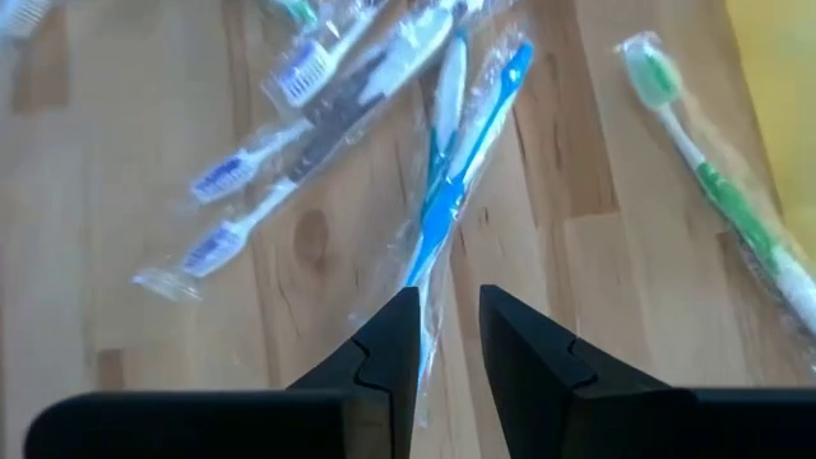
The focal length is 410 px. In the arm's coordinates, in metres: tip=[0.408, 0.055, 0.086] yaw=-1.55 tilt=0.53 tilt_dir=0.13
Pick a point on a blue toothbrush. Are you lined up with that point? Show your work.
Blue toothbrush: at (463, 153)
Going straight down, the gripper lands at: (449, 299)
Gap right in the picture ≈ 0.006 m
Gap up in the picture ≈ 0.068 m
Picture right, in the arm's axes = (cos(yaw), sin(yaw)) = (cos(-1.55), sin(-1.55)) = (0.021, -1.000)
Picture up, in the arm's axes = (-sin(yaw), cos(yaw)) = (1.000, 0.021)
Move = gap right × picture right + gap up × picture up = 0.006 × (0.021, -1.000) + 0.068 × (1.000, 0.021) = (0.068, -0.005) m
New position = tip + move = (0.408, 0.055) + (0.068, -0.005) = (0.476, 0.050) m
Length of the move = √(0.068² + (-0.005)²) = 0.068 m
Lined up (within 0.02 m)? 0.068 ≥ 0.02, so no
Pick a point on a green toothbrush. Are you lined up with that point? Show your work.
Green toothbrush: at (714, 198)
Going straight down, the gripper lands at: (449, 299)
Gap right in the picture ≈ 0.127 m
Gap up in the picture ≈ 0.048 m
Picture right, in the arm's axes = (cos(yaw), sin(yaw)) = (cos(-1.55), sin(-1.55)) = (0.021, -1.000)
Picture up, in the arm's axes = (-sin(yaw), cos(yaw)) = (1.000, 0.021)
Move = gap right × picture right + gap up × picture up = 0.127 × (0.021, -1.000) + 0.048 × (1.000, 0.021) = (0.051, -0.126) m
New position = tip + move = (0.408, 0.055) + (0.051, -0.126) = (0.459, -0.071) m
Length of the move = √(0.051² + (-0.126)²) = 0.136 m
Lined up (within 0.02 m)? 0.136 ≥ 0.02, so no
